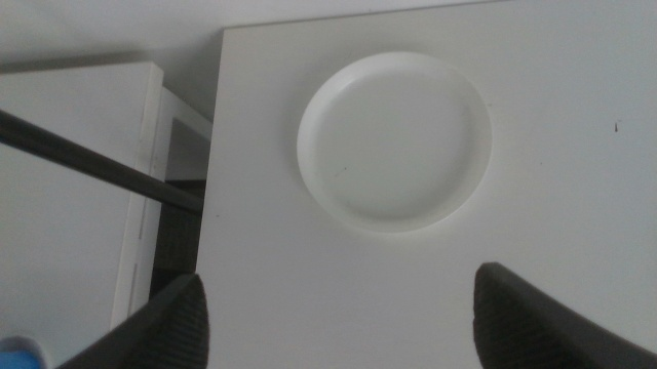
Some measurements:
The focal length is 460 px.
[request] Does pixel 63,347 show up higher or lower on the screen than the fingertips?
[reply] lower
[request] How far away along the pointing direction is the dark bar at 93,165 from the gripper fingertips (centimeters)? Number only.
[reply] 22.9
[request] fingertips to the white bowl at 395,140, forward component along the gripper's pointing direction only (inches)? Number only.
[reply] 13.5
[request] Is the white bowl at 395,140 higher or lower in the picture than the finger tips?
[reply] higher
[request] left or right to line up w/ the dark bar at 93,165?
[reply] left
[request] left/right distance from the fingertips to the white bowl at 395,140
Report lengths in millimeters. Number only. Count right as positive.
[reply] 63
